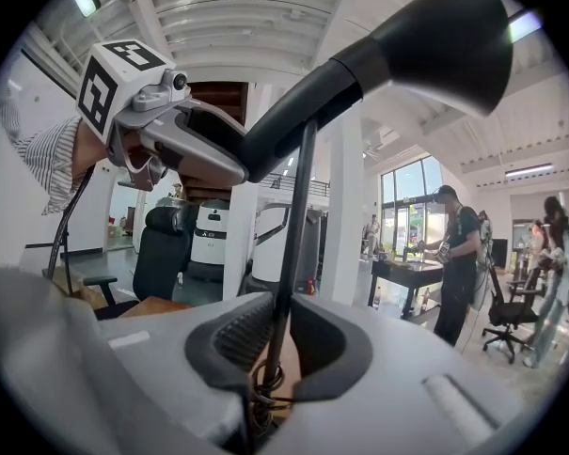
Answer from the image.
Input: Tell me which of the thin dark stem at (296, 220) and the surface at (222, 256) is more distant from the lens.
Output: the surface at (222, 256)
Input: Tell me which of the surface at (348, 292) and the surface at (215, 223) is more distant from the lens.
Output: the surface at (215, 223)
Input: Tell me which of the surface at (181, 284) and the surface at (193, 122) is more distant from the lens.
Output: the surface at (181, 284)
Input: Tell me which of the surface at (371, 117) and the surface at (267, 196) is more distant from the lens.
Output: the surface at (267, 196)
